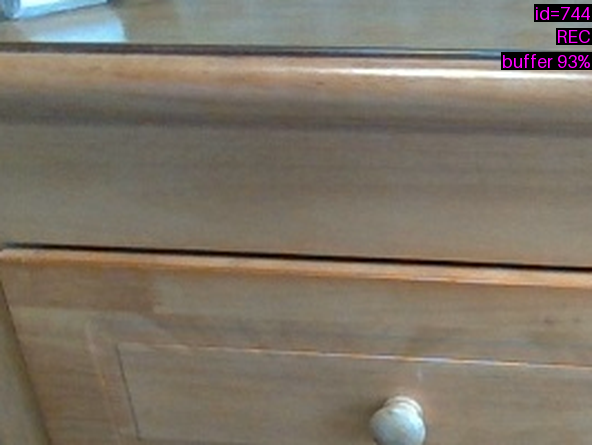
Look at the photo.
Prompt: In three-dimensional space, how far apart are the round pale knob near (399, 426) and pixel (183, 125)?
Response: ~0.159 meters

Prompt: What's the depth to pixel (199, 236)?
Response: ~0.398 meters

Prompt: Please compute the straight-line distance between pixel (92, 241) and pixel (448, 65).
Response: ~0.181 meters

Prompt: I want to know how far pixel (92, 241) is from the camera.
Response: ~0.414 meters

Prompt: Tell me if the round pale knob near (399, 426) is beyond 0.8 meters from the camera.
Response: no

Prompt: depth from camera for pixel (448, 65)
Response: ~0.325 meters

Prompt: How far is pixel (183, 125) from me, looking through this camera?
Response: ~0.371 meters

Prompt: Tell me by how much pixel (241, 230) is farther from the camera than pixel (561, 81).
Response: ~0.077 meters

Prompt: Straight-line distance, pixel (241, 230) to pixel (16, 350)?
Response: ~0.142 meters

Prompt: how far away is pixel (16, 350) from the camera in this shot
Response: ~0.455 meters

